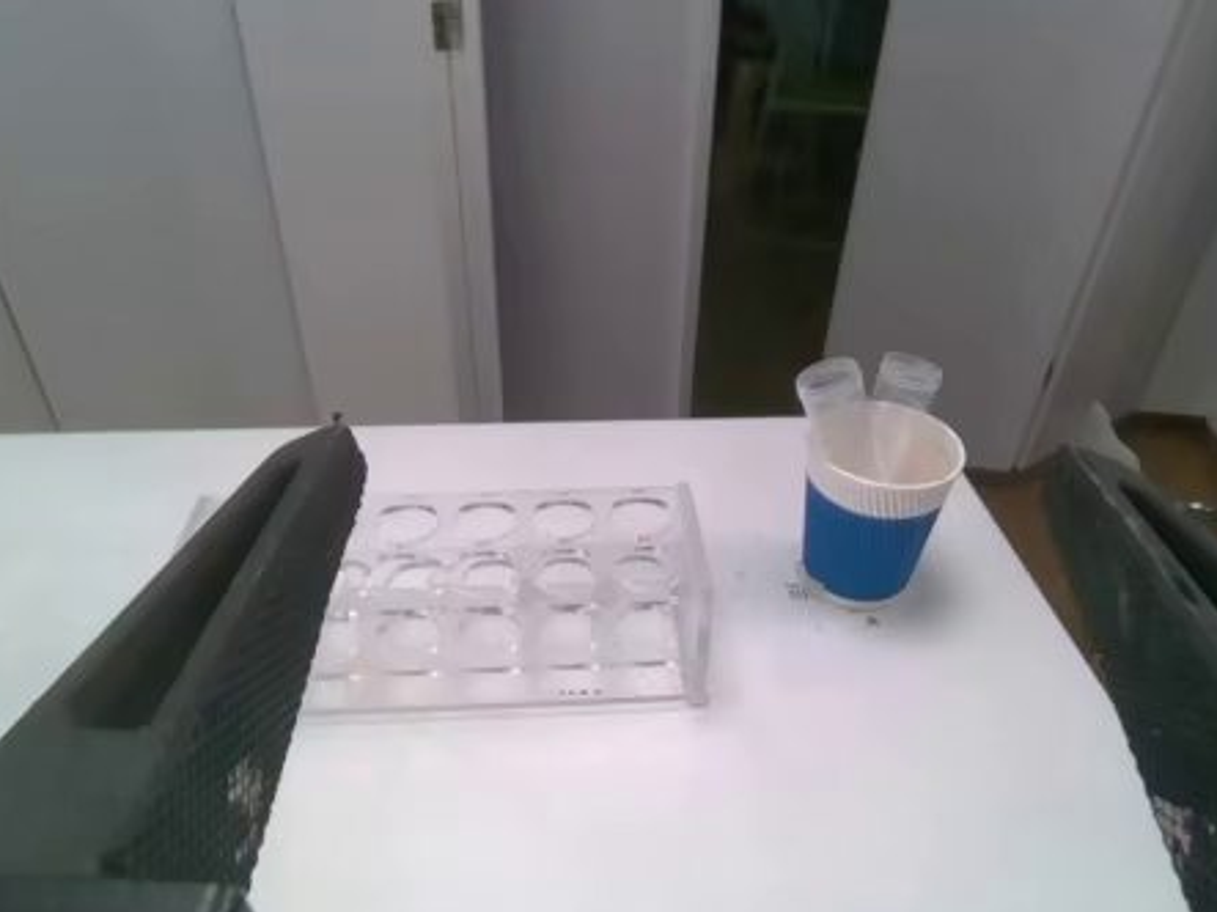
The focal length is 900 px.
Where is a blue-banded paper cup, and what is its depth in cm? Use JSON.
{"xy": [883, 451], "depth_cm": 45.9}
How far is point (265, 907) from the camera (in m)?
0.34
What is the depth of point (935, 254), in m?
1.47
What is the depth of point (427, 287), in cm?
104.4
